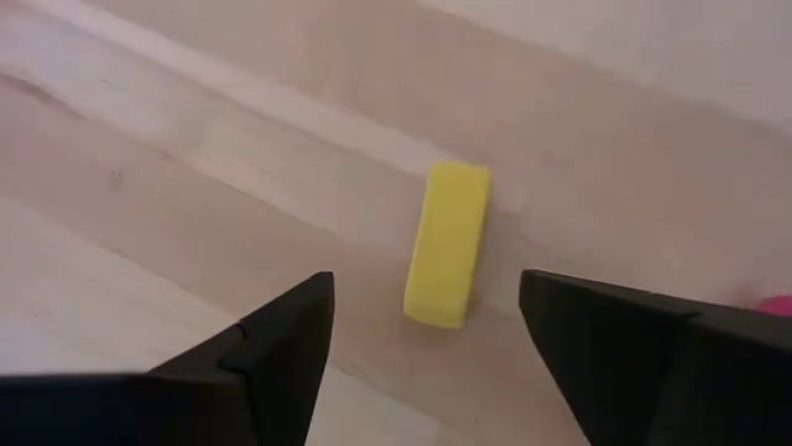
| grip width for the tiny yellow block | 2.2 cm |
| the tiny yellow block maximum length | 5.8 cm |
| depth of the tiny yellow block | 14.0 cm |
